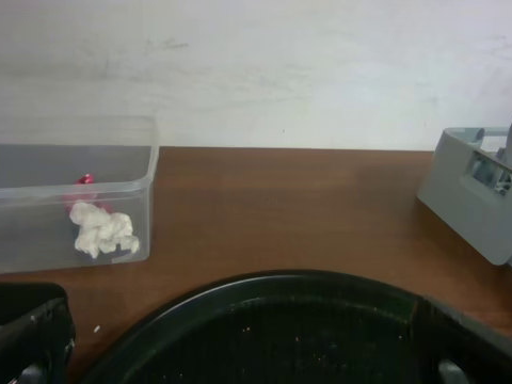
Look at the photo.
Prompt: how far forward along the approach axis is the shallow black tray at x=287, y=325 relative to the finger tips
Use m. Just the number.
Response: 0.143

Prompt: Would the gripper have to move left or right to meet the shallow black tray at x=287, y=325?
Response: right

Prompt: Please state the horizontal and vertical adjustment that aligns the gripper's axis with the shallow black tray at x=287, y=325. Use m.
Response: right: 0.037; down: 0.157

